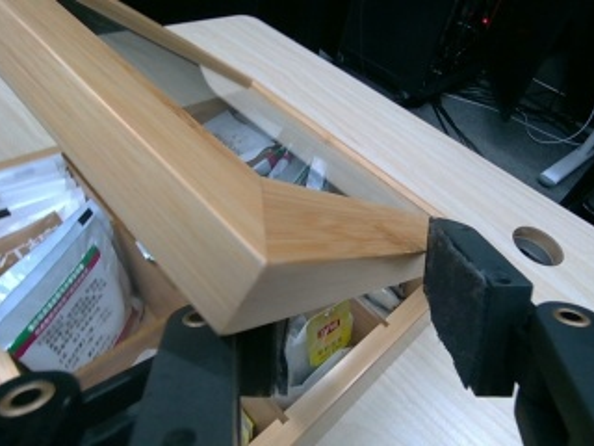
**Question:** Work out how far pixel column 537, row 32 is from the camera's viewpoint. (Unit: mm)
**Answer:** Estimated at 1483 millimetres.

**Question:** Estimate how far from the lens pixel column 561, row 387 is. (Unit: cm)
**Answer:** The camera is 5.2 centimetres from pixel column 561, row 387.

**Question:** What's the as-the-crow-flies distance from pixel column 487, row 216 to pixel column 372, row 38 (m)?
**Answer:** 1.552 metres or so.

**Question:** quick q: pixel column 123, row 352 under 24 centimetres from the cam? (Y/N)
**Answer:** Y

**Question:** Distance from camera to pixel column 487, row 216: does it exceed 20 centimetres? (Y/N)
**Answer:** Y

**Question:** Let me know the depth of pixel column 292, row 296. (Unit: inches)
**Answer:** 2.7 inches or so.

